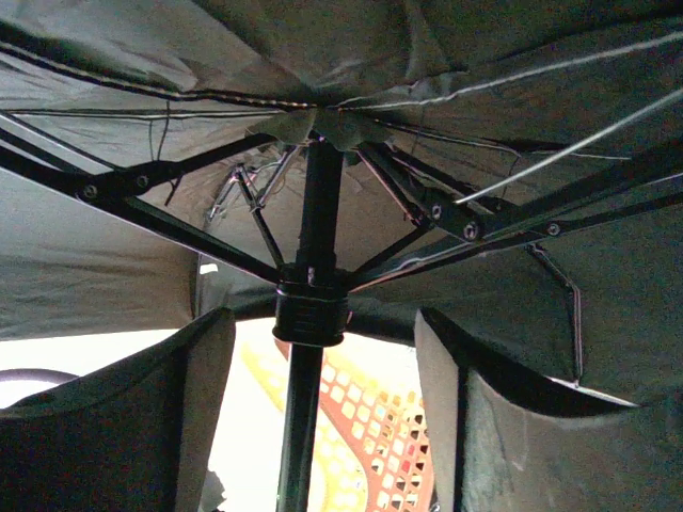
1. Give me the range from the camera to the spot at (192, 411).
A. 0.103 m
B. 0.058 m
A
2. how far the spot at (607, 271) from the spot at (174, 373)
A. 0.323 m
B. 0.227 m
A
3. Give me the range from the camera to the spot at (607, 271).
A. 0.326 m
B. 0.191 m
A
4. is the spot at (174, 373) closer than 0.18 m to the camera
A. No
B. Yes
B
